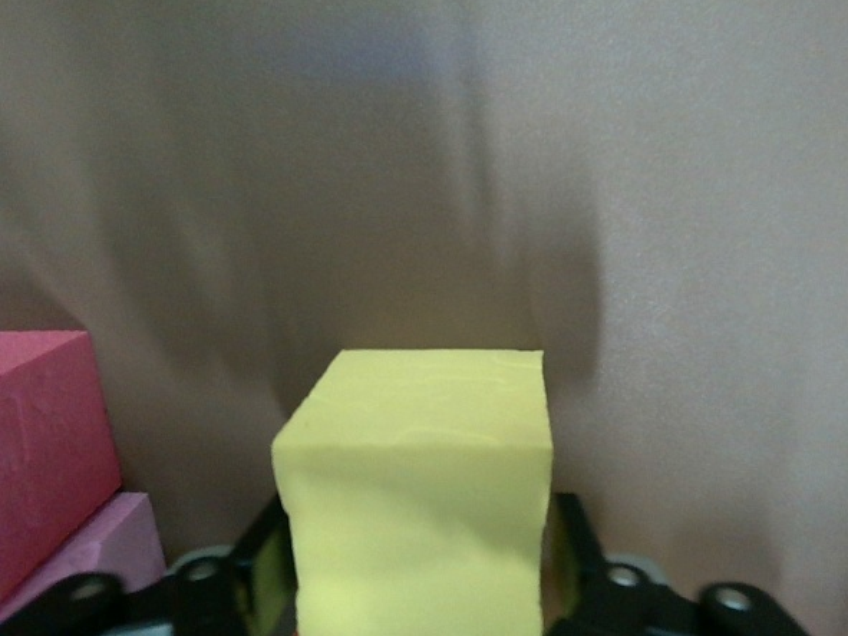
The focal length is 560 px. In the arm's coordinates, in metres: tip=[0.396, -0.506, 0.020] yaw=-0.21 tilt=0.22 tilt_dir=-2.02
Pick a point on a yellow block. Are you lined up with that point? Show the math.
Yellow block: pixel (421, 497)
Going straight down, the gripper lands at: (428, 532)
Offset right in the picture: about 0.003 m
Offset up in the picture: about 0.034 m
Picture right, in the arm's axes = (cos(yaw), sin(yaw)) = (cos(-0.21), sin(-0.21)) = (0.978, -0.208)
Picture up, in the arm's axes = (-sin(yaw), cos(yaw)) = (0.208, 0.978)
Move = offset right * picture right + offset up * picture up = 0.003 * (0.978, -0.208) + 0.034 * (0.208, 0.978) = (0.010, 0.033) m
New position = tip + move = (0.396, -0.506) + (0.010, 0.033) = (0.406, -0.473) m
Length of the move = sqrt(0.010^2 + 0.033^2) = 0.034 m
Lined up (within 0.02 m)? 0.034 >= 0.02, so no
